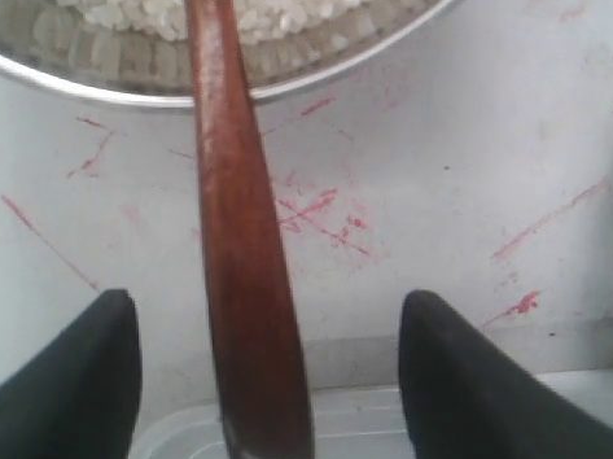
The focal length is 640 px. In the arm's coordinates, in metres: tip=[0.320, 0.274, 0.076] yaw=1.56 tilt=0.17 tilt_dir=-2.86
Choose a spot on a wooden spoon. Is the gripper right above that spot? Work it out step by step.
Wooden spoon: pixel (258, 352)
Spot straight below the gripper: (261, 367)
Gap right in the picture ≈ 0.000 m
Gap up in the picture ≈ 0.012 m
Picture right, in the arm's axes = (cos(yaw), sin(yaw)) = (cos(1.56), sin(1.56)) = (0.011, 1.000)
Picture up, in the arm's axes = (-sin(yaw), cos(yaw)) = (-1.000, 0.011)
Move = gap right × picture right + gap up × picture up = 0.000 × (0.011, 1.000) + 0.012 × (-1.000, 0.011) = (-0.012, 0.000) m
Goal = tip + move = (0.320, 0.274) + (-0.012, 0.000) = (0.308, 0.274) m
Length of the move = √((-0.012)² + 0.000²) = 0.012 m
Lined up (within 0.02 m)? 0.012 < 0.02, so yes
